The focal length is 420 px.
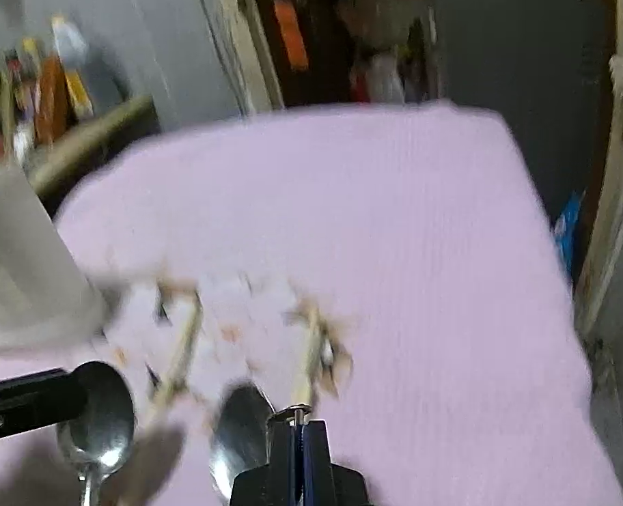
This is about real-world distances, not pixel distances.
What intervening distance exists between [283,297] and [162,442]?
4.27 inches

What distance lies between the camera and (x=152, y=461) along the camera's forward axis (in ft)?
0.554

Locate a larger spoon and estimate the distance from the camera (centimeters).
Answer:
[243,434], 15.0 centimeters

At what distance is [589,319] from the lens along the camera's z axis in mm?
891

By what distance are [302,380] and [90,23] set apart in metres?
0.879

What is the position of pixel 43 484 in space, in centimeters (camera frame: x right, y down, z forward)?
(-14.5, 11.9, 16.7)

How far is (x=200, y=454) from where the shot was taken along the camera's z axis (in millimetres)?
170

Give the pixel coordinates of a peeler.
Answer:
[298, 410]

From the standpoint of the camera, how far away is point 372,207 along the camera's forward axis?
30.0cm

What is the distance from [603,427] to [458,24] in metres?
1.028

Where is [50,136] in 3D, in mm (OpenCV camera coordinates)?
(-520, -263, 720)

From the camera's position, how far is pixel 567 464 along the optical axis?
0.443 feet

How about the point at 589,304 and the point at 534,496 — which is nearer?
the point at 534,496

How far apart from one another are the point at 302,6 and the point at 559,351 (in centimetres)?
147.3

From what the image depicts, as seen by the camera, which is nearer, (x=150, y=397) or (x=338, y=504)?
(x=338, y=504)

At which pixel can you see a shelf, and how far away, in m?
(98,132), 0.681 m

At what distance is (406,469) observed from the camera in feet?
0.495

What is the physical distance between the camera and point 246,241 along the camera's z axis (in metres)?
0.297

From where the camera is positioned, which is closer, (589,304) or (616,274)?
(616,274)

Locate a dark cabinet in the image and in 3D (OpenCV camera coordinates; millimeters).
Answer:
(513,52), at (507, -531, 894)

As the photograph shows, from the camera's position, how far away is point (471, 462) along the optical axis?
5.79 inches
